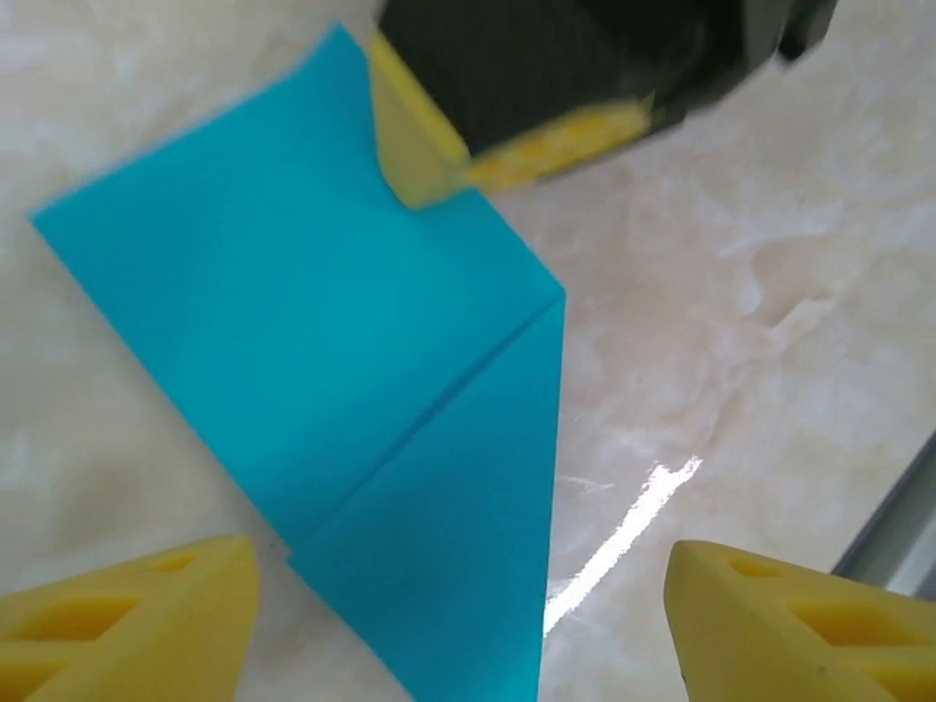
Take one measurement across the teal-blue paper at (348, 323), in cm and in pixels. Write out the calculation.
Actual span ≈ 15.3 cm
Edges: (200, 127), (545, 582)
Apparent span = √((545 − 200)² + (582 − 127)²) = 571 px
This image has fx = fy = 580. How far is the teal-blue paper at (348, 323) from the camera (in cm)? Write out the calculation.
Depth = focal length × actual span / apparent span = 580 × 15.3 / 571 = 15.5 cm
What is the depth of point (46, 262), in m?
0.157
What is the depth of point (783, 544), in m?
0.181
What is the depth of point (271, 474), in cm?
14.8
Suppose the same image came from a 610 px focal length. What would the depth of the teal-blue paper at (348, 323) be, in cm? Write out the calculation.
Depth = focal length × actual span / apparent span = 610 × 15.3 / 571 = 16.3 cm
